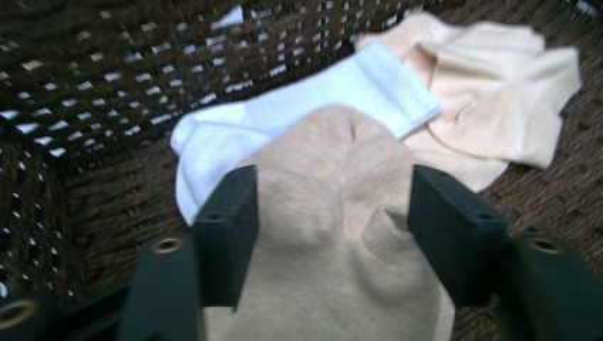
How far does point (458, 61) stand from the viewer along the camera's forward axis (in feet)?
0.59

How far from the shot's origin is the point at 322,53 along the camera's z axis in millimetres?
220

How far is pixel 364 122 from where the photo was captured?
136mm

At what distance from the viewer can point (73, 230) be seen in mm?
163

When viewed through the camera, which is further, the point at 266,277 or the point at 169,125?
the point at 169,125

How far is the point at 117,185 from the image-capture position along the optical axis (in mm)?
181

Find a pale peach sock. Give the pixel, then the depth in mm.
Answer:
(491,91), 180 mm

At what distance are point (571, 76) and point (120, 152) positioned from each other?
27.9 cm

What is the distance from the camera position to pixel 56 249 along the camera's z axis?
14.3 cm

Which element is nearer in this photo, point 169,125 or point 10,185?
point 10,185

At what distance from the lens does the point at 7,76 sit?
136 millimetres

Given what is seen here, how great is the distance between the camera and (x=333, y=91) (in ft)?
0.65

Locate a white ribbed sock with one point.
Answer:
(285, 128)

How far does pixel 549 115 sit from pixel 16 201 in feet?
0.89

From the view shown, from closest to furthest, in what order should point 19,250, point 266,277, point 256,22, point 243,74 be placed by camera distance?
point 266,277 < point 19,250 < point 256,22 < point 243,74

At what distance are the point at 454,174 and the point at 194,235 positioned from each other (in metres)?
0.15

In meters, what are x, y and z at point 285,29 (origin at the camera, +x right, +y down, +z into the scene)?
(-0.010, -0.086, 0.186)

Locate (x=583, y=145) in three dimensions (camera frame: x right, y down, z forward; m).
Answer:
(0.166, -0.015, 0.180)

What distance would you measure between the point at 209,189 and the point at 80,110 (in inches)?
3.45

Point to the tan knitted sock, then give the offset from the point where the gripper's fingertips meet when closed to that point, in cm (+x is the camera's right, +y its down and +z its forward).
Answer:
(334, 235), offset (0.1, 2.0, -0.6)
